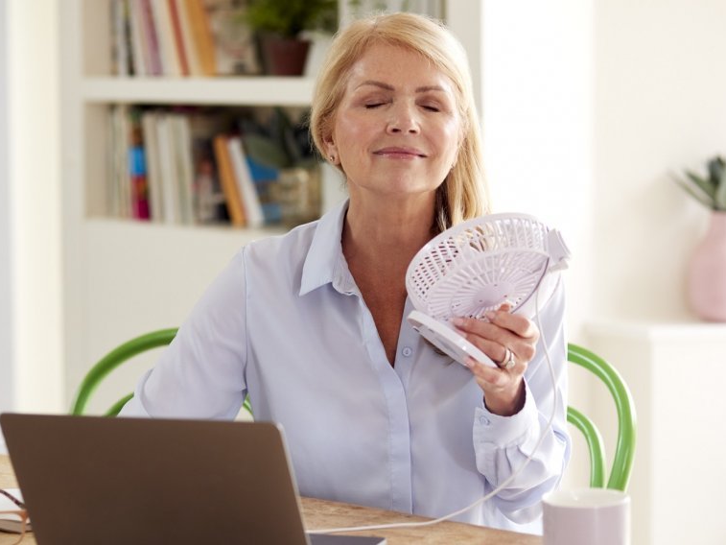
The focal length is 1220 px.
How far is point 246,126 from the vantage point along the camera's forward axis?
343cm

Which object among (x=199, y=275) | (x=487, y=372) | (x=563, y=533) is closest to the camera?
(x=563, y=533)

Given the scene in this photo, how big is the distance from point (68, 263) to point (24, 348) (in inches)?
14.9

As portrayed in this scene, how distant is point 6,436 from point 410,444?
1.89ft

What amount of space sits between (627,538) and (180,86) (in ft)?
7.82

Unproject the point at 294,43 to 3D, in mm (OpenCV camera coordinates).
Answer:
(-176, -591, 3139)

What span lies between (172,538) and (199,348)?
1.70 ft

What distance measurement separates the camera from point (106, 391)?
11.6 feet

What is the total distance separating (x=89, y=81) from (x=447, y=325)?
2.29 meters

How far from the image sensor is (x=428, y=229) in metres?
1.73

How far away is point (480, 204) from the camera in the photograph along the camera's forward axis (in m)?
1.75

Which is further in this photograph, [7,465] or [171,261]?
[171,261]

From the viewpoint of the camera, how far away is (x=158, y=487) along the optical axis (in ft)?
3.83

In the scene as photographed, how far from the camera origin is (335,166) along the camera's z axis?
181 centimetres

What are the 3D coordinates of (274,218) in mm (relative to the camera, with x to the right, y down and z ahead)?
(-240, -148, 3312)

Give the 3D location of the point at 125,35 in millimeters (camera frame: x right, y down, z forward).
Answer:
(-683, -682, 3490)

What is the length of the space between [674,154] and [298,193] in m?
0.95

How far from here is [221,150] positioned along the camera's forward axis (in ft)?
11.0

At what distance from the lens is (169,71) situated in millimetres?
3359

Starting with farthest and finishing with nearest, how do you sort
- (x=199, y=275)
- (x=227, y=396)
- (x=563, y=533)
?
(x=199, y=275), (x=227, y=396), (x=563, y=533)

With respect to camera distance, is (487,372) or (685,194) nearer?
(487,372)

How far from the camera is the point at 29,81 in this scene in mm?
3738

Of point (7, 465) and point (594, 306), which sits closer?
point (7, 465)
